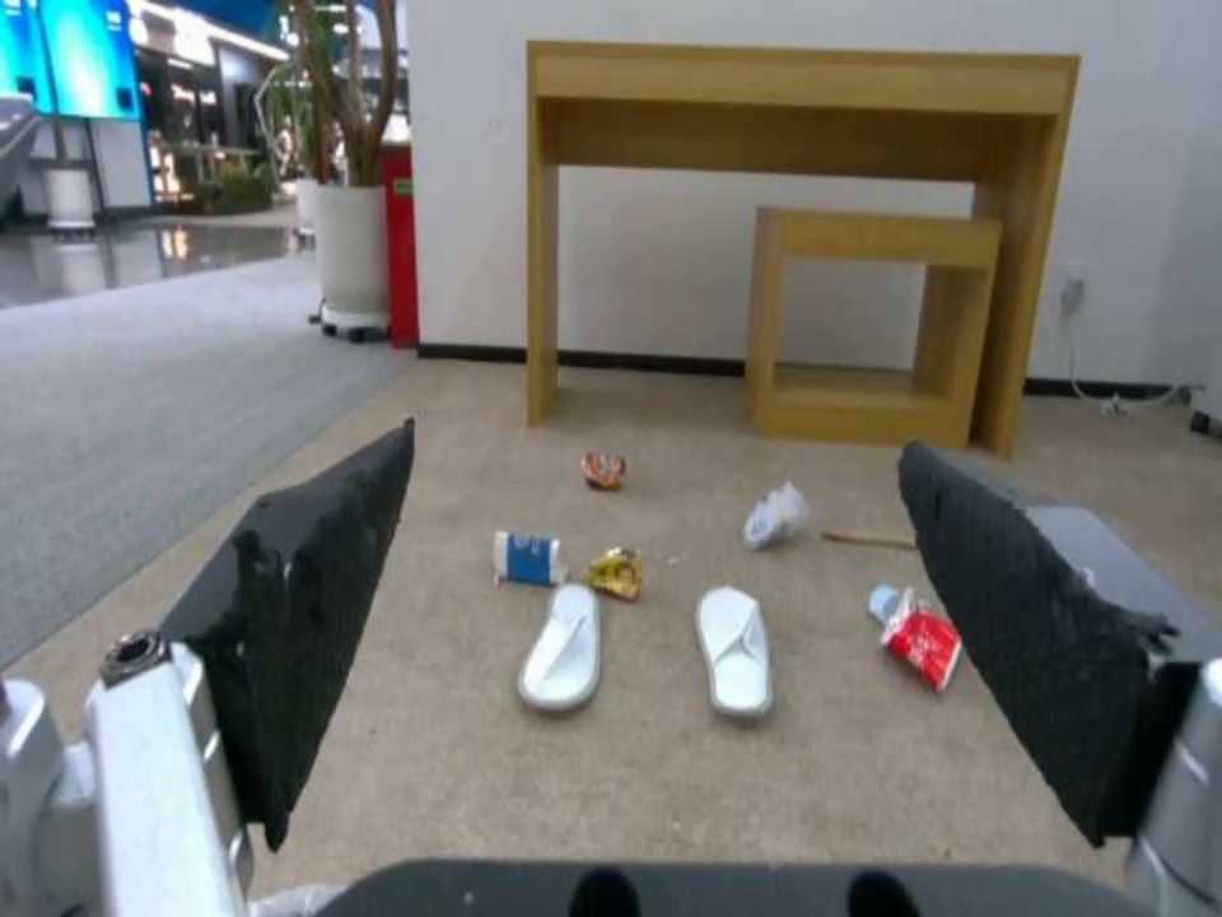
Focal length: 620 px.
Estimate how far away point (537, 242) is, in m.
1.64
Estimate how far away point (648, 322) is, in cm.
222.1
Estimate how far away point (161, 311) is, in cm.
289.0
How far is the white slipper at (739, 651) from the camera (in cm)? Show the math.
Physical size ≈ 9.3 cm
Edges: (705, 658), (767, 646)
Size in the image = √((767 − 705)² + (658 − 646)²) = 63 px
Depth = focal length × physical size / size in the image = 620 × 9.3 / 63 = 91.5 cm
